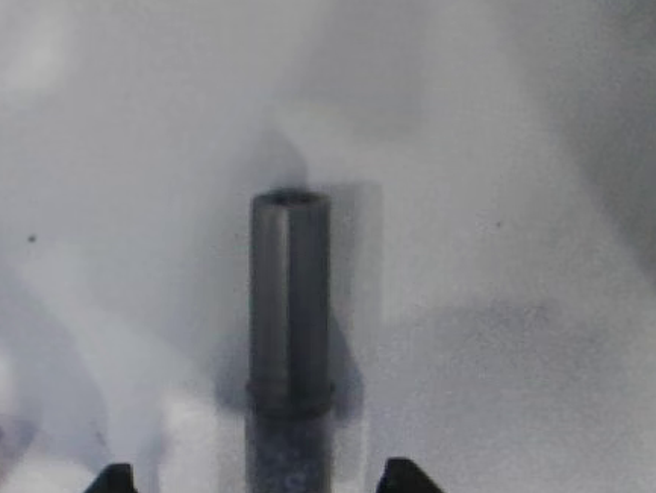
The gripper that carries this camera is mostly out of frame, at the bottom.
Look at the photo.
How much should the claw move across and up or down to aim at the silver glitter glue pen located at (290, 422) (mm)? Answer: 5 millimetres right / 14 millimetres up.
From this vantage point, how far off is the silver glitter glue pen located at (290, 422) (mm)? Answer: 112 millimetres.
